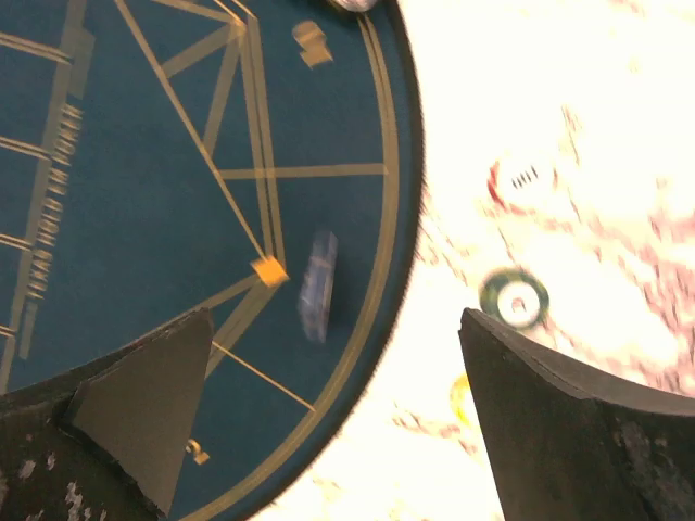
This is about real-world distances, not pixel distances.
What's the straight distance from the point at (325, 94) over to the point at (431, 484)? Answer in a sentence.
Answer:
The segment joining the point at (325, 94) and the point at (431, 484) has a length of 27.7 cm.
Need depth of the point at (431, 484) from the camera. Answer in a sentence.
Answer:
Measured from the camera, the point at (431, 484) is 30.3 cm away.
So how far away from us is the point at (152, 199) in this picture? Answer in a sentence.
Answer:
The range from the camera to the point at (152, 199) is 27.8 cm.
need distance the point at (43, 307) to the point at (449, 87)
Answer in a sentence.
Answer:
A straight line from the point at (43, 307) to the point at (449, 87) would be 30.9 cm long.
